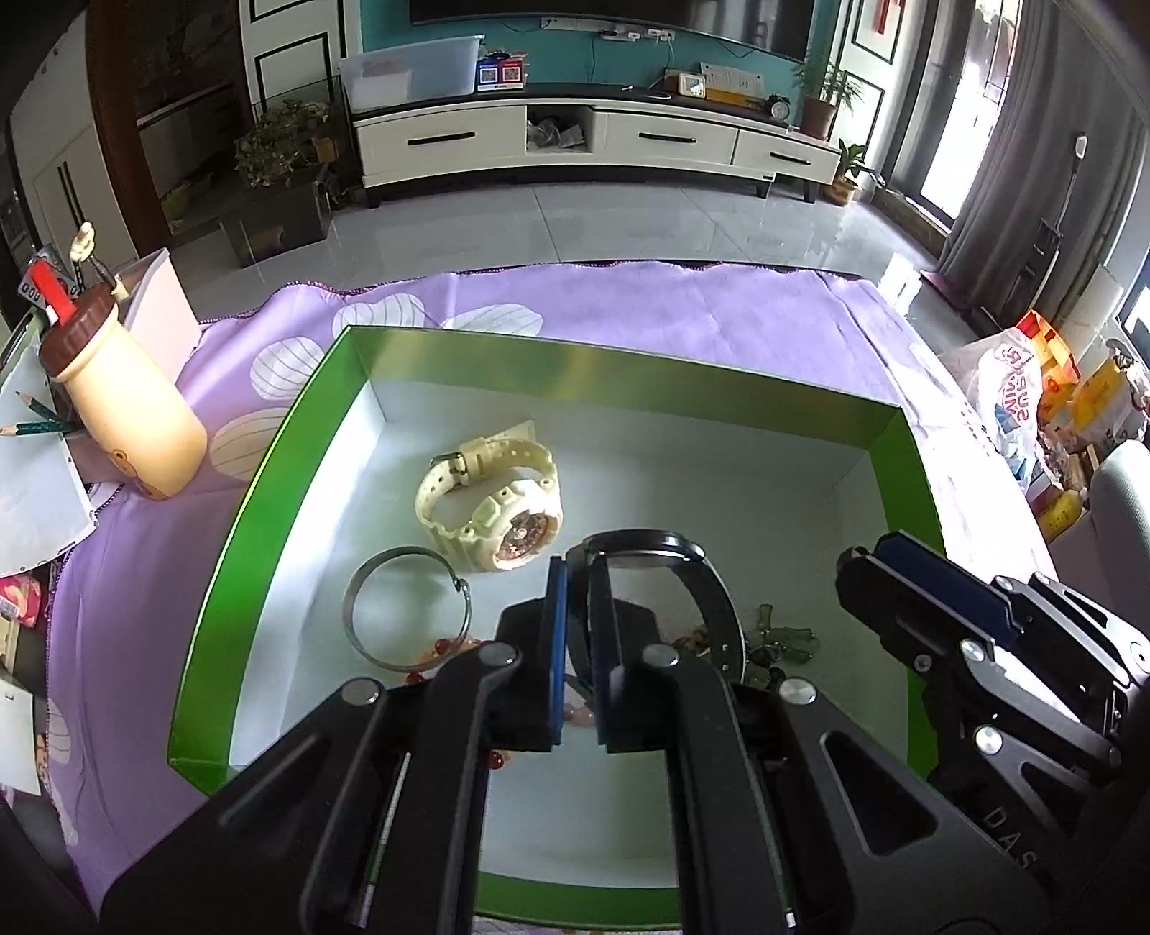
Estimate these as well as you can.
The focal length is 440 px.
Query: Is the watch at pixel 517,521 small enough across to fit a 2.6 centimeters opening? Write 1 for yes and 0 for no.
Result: 0
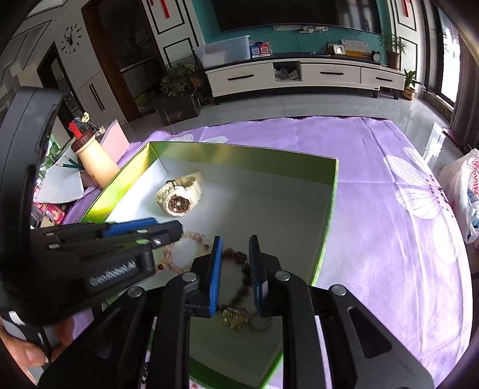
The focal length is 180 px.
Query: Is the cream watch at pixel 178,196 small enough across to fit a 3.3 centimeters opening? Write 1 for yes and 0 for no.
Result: 0
